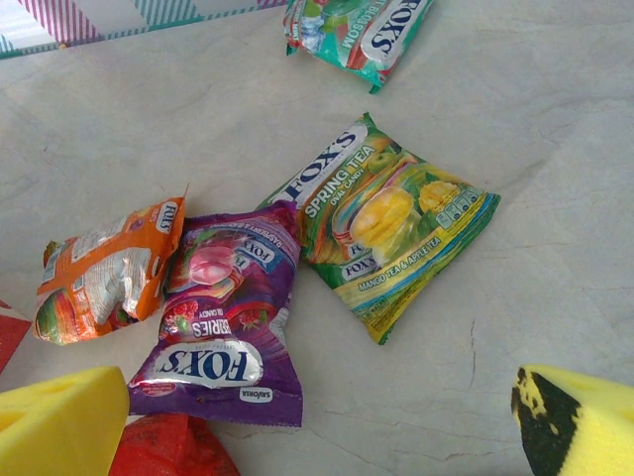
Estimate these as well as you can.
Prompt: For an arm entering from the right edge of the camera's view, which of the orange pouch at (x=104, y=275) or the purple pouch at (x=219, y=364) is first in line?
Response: the purple pouch

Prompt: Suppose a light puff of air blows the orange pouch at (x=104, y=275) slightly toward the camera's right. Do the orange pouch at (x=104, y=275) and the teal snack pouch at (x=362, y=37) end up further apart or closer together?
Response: closer together

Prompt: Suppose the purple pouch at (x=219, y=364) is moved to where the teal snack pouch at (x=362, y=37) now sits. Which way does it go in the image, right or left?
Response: right

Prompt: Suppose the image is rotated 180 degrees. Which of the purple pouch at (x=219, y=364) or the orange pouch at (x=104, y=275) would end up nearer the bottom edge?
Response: the orange pouch

